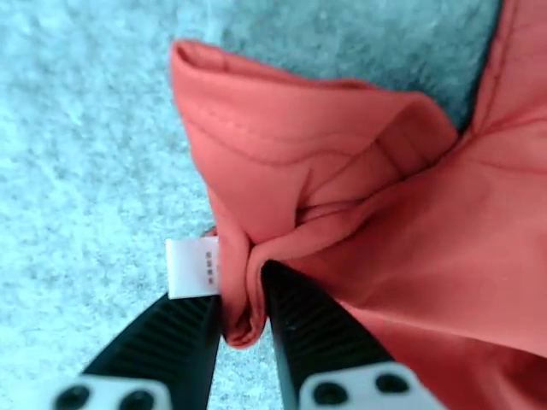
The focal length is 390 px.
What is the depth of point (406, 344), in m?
0.150
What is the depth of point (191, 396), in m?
0.085
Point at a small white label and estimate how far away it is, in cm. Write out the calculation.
Location: (192, 267)
Edge pixels: (191, 238), (194, 297)
Apparent size = sqrt((194 - 191)**2 + (297 - 238)**2) = 59 px
Physical size ~ 1.7 cm
Depth = focal length * physical size / apparent size = 390 * 1.7 / 59 = 11.2 cm
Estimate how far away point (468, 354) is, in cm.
15.3
